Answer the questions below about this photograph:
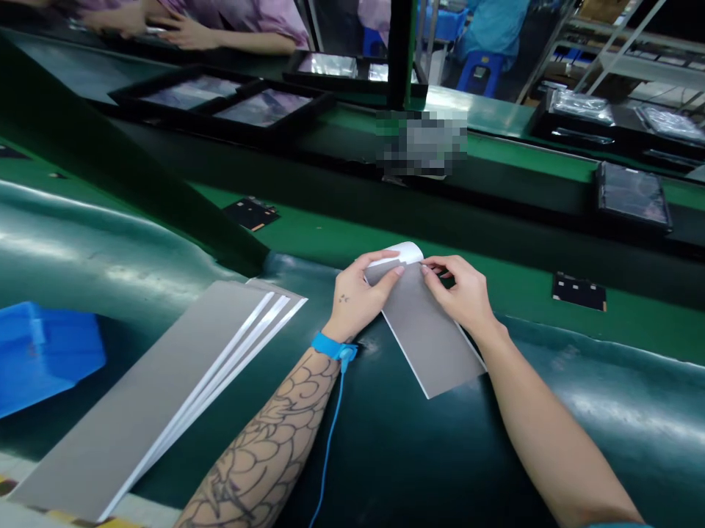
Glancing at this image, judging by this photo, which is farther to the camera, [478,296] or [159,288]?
[159,288]

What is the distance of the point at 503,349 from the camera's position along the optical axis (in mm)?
245

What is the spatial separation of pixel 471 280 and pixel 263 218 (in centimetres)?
39.8

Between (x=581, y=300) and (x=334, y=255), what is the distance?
17.11 inches

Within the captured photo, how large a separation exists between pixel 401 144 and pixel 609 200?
0.510 meters

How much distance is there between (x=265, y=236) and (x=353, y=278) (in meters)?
0.227

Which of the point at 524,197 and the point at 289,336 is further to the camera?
the point at 524,197

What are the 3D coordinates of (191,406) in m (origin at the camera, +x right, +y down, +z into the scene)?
(-0.176, 0.219, 0.327)

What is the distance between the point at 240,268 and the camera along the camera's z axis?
0.375m

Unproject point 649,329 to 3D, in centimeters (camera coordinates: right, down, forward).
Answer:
(47.6, 14.6, 25.8)

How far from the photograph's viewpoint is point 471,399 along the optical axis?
272 millimetres

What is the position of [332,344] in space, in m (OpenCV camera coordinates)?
(-0.020, 0.123, 0.280)

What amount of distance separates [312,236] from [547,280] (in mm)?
433

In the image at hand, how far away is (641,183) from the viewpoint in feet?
1.233

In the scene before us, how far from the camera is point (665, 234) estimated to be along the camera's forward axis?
343 millimetres

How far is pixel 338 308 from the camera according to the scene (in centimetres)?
29.8

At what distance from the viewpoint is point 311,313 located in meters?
0.378

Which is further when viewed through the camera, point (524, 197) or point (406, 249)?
point (524, 197)

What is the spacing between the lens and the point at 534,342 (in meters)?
0.282

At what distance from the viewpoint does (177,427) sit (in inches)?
12.65

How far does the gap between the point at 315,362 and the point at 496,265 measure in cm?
33.6
